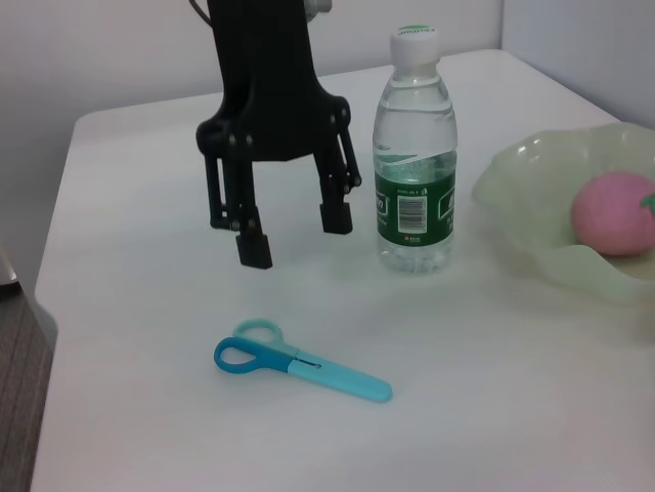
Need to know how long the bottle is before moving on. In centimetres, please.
approx. 17.8 centimetres
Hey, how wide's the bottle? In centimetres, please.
approx. 5.8 centimetres
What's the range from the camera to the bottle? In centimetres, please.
approx. 42.5 centimetres
